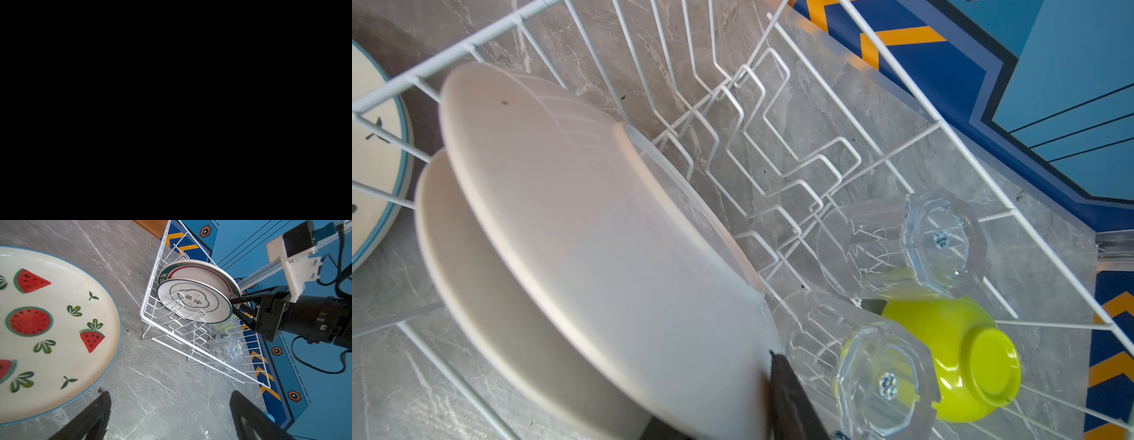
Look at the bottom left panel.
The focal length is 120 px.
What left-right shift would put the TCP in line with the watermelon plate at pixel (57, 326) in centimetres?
16.2cm to the left.
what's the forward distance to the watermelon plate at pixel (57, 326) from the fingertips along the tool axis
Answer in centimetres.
9.9cm.
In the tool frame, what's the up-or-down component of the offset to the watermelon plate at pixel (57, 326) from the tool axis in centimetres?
1.0cm up.
